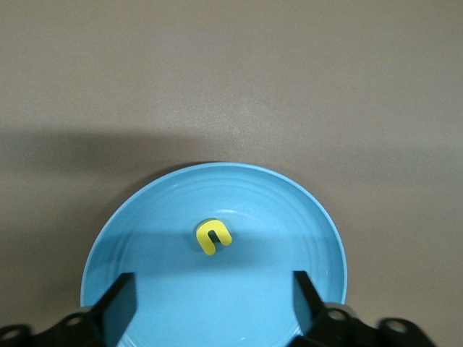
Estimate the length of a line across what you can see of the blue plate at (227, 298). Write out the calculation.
Real size: about 18.4 cm
Edges: (90, 254), (344, 254)
Apparent size = 344 - 90 = 254 px
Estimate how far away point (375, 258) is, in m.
0.254
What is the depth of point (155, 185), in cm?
18.5
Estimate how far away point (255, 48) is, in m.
0.213
